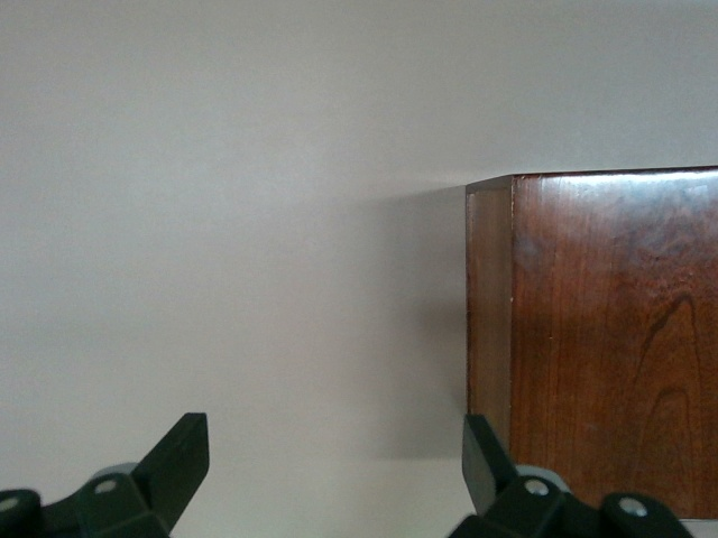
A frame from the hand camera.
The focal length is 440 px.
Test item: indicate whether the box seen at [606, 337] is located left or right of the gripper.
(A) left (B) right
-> (B) right
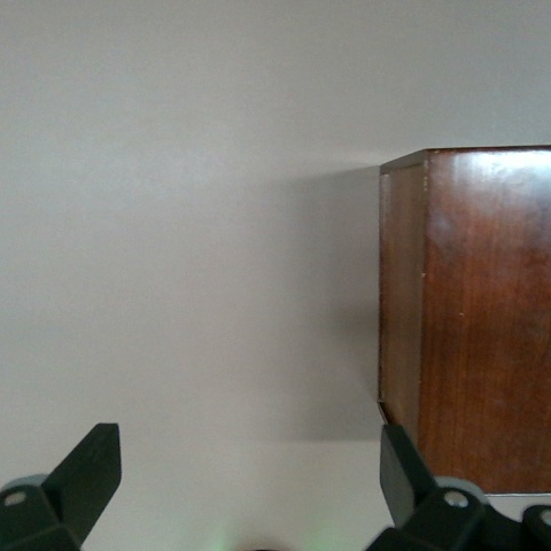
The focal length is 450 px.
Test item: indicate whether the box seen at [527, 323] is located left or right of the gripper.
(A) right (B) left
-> (A) right
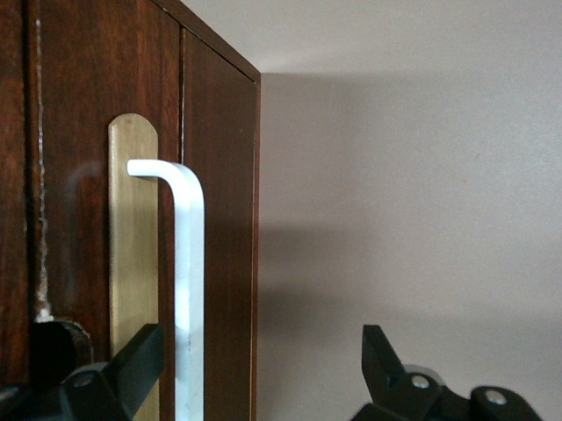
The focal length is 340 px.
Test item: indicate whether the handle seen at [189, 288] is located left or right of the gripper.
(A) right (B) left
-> (B) left
